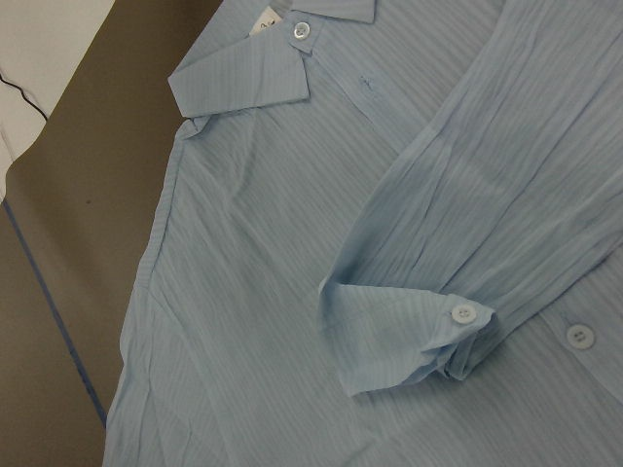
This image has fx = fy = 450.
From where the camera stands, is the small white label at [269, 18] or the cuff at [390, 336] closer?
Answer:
Should be the cuff.
